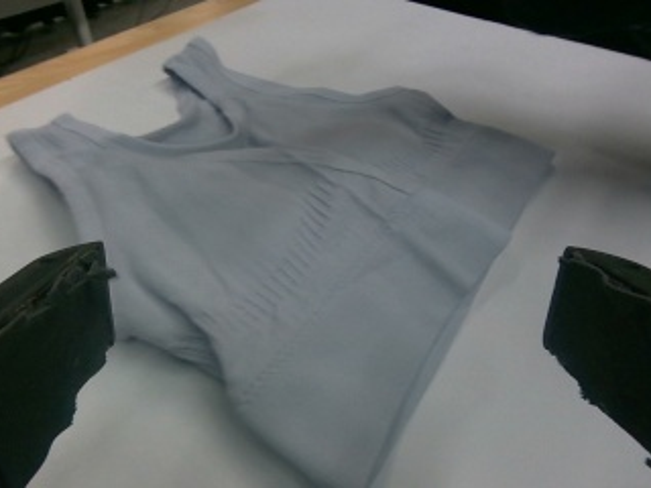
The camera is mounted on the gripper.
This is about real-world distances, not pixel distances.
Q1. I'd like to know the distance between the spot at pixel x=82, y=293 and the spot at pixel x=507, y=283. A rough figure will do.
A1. ~245 millimeters.

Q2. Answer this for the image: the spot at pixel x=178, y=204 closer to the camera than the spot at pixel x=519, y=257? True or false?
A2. True.

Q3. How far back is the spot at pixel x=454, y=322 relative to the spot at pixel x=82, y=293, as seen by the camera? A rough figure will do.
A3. ~173 millimeters.

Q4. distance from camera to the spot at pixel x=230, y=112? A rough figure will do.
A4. ~348 millimeters.

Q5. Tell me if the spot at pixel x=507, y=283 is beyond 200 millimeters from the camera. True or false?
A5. True.

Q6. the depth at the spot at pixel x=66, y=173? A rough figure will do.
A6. ~244 millimeters.

